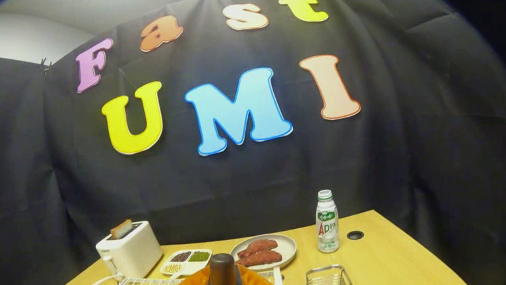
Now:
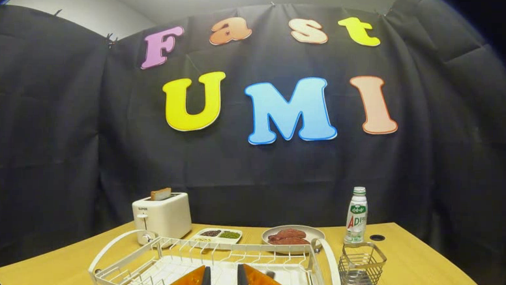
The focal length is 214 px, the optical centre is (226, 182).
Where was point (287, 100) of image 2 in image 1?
[231, 99]
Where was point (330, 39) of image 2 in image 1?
[271, 21]
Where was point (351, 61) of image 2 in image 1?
[298, 42]
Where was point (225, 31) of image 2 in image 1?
[155, 34]
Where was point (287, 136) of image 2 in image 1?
[238, 140]
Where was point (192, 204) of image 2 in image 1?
[157, 229]
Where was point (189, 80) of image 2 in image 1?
[126, 97]
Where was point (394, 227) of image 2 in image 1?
[374, 216]
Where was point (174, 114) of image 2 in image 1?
[118, 137]
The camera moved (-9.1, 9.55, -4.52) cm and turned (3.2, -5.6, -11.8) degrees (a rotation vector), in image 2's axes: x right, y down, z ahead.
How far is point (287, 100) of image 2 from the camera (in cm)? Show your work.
Same point in image 1: (231, 99)
Lens distortion: too large to triangulate
Depth ≈ 77.8 cm
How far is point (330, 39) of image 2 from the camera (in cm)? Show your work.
Same point in image 1: (271, 21)
Lens distortion: too large to triangulate
Depth ≈ 69.9 cm
